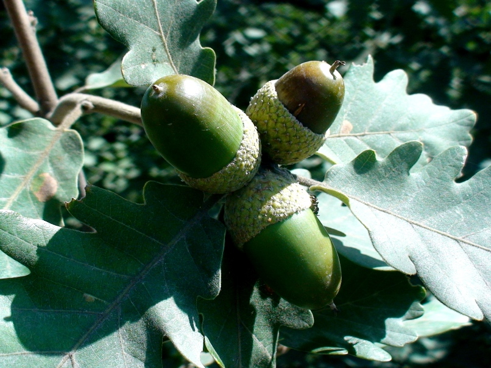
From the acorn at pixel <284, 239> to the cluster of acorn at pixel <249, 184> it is 15 mm.
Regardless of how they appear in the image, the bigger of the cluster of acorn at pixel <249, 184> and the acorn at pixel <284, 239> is the cluster of acorn.
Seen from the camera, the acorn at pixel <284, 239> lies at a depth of 132 mm.
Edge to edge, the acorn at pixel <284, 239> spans 15 mm.
